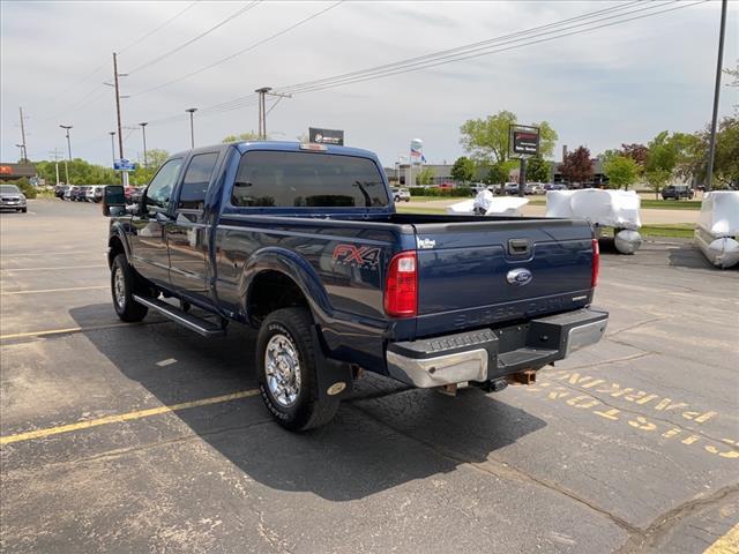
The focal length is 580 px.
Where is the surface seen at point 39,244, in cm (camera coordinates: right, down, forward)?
(-1038, -104, 1819)

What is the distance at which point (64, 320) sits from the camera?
25.2 ft

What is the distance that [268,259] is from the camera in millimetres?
4059

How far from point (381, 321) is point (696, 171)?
44.1 meters

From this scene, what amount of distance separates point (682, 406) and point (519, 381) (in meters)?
1.78

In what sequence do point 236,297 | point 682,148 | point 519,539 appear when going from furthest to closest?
point 682,148, point 236,297, point 519,539

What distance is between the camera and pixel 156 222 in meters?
6.02

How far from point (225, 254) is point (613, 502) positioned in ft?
10.7

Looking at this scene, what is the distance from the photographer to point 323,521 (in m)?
3.03

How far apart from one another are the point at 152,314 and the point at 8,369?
2.51 m

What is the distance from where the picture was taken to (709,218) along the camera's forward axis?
47.3 ft

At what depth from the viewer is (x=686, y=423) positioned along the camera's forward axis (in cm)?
434

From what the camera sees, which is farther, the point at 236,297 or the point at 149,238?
the point at 149,238

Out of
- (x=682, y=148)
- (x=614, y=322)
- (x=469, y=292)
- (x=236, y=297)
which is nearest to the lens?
(x=469, y=292)

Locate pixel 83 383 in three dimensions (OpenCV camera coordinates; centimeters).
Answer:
(-255, 95, 515)

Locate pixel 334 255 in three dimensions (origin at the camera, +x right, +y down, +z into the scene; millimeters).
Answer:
(-213, -129, 3502)

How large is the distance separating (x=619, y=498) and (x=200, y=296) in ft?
12.4

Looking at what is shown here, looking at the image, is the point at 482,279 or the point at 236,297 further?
the point at 236,297

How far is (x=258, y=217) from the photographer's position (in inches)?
170

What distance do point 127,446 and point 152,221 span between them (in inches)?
114

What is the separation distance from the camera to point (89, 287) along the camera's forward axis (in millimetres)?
10266

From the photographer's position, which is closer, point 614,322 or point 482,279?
point 482,279

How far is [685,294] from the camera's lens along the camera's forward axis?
988 centimetres
